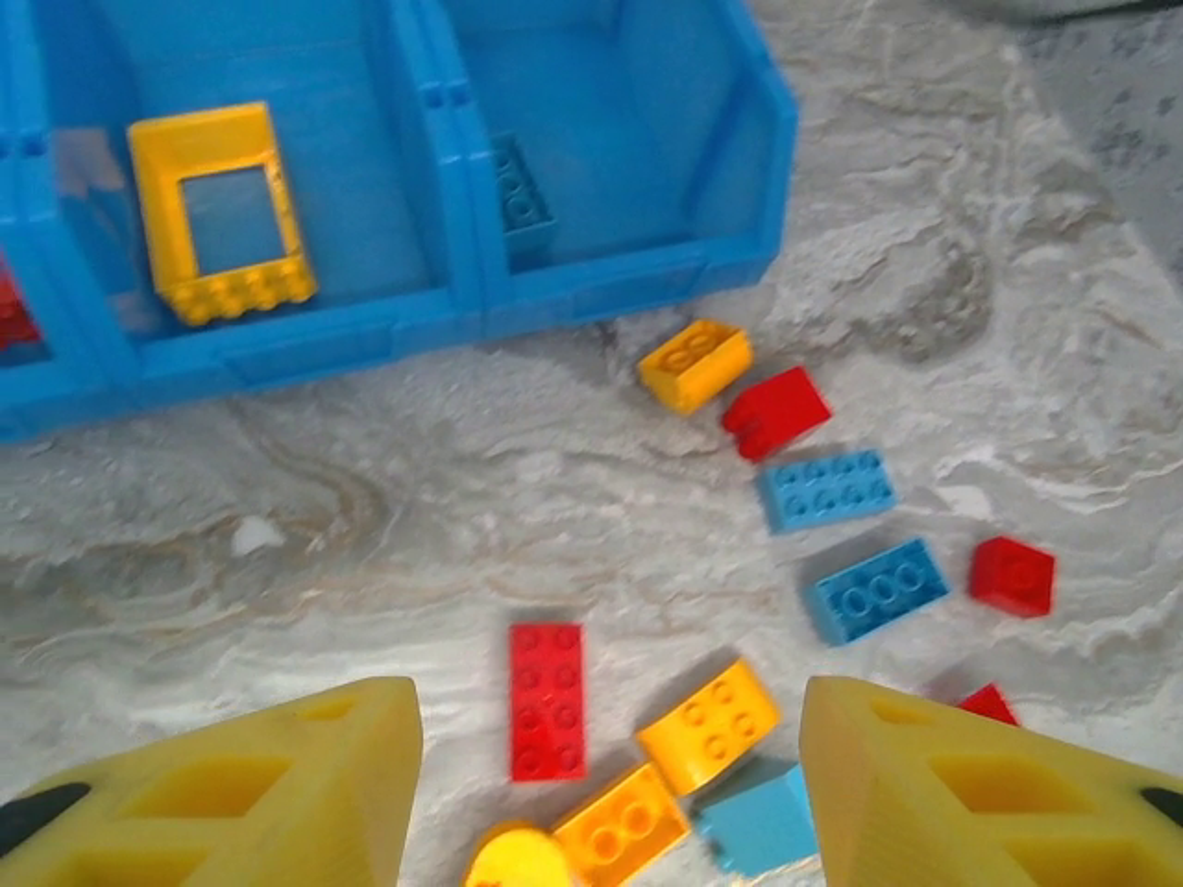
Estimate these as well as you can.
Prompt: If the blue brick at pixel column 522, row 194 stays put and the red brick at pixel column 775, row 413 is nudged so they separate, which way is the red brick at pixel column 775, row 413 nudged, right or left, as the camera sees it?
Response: Right.

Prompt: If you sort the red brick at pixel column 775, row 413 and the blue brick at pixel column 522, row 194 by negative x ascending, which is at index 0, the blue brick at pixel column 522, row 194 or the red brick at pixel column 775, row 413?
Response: The red brick.

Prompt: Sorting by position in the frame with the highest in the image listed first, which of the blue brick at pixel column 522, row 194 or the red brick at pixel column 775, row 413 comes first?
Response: The blue brick.

